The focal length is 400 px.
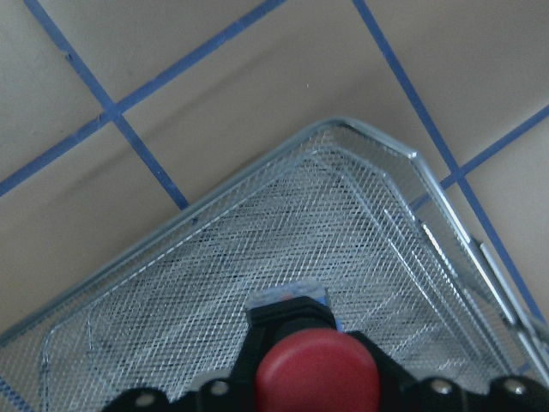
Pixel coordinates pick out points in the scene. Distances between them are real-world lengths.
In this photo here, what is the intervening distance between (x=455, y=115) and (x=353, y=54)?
118mm

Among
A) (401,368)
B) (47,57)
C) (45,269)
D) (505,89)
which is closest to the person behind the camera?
(401,368)

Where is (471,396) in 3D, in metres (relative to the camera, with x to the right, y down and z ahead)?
(0.052, 0.050, 0.105)

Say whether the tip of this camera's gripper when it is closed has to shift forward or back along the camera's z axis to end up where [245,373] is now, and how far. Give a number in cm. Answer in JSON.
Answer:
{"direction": "back", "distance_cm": 4.0}

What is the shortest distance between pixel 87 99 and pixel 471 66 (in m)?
0.35

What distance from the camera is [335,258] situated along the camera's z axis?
1.229 feet

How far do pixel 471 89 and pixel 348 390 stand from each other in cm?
36.4

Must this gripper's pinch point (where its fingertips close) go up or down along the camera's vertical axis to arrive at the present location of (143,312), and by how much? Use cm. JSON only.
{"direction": "down", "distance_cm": 3.8}

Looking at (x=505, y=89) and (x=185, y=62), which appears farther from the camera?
(x=505, y=89)

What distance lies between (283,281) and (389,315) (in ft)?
0.36

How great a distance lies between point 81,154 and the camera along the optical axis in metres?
0.35

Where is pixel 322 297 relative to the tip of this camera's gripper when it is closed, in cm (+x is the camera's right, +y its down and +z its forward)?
(0.9, -1.7, 1.9)

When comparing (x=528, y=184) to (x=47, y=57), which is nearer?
(x=47, y=57)

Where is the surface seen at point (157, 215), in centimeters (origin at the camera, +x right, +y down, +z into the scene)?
(-10.8, 0.9, 36.3)

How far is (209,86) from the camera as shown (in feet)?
1.16

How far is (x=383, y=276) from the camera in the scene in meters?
0.38

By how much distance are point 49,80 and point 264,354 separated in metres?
0.32

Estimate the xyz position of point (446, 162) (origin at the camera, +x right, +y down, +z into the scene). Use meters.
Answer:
(0.168, -0.043, 0.394)

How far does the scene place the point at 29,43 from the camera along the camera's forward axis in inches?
12.91

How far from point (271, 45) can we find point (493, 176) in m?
0.26

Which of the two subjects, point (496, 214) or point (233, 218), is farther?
point (496, 214)

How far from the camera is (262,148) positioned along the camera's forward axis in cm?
36.7

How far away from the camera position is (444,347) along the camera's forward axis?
0.39 meters

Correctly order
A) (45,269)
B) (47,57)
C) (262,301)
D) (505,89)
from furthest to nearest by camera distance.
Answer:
(505,89) > (45,269) > (47,57) > (262,301)

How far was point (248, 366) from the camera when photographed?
0.408 ft

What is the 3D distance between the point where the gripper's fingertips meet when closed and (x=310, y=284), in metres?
0.04

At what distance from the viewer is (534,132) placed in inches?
15.83
